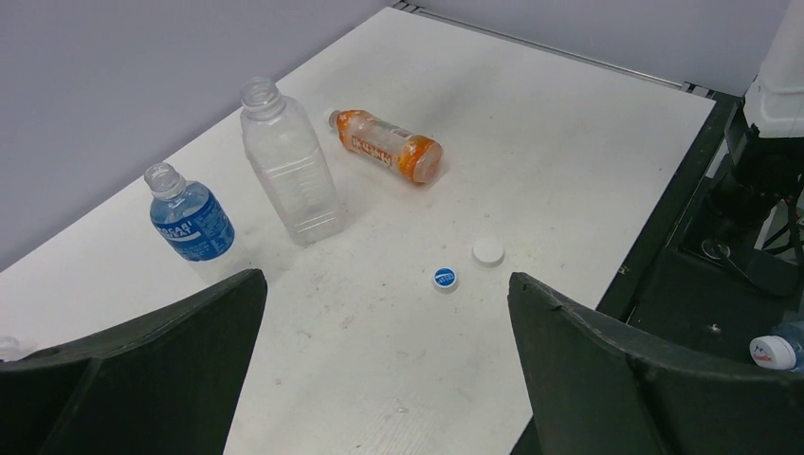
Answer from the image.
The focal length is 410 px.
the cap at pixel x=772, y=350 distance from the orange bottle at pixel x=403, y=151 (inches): 18.2
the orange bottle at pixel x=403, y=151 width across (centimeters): 5.9
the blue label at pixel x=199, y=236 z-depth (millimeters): 422
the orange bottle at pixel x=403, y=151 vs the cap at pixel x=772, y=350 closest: cap
